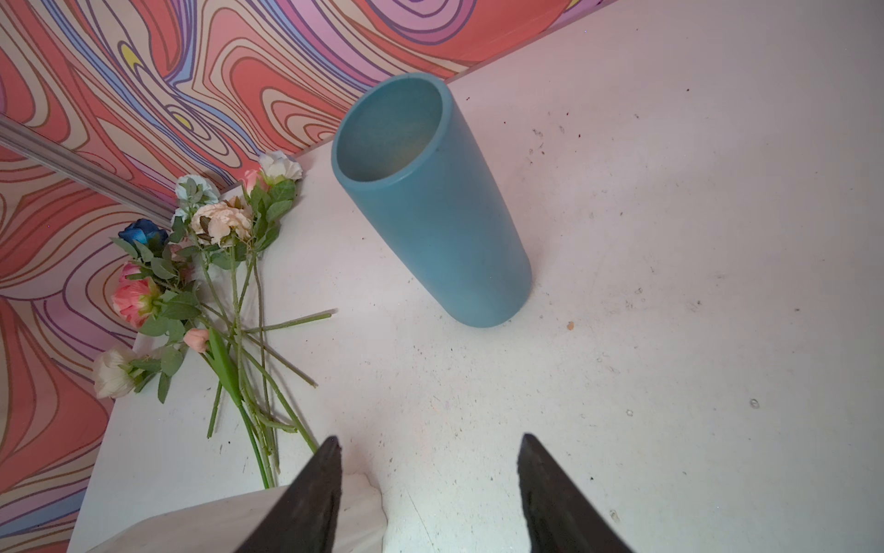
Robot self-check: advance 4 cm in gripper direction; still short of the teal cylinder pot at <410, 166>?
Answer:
Yes
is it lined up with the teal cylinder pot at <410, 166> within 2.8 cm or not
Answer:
No
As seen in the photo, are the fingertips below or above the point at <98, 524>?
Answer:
Above
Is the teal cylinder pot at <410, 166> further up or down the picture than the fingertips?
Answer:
Up
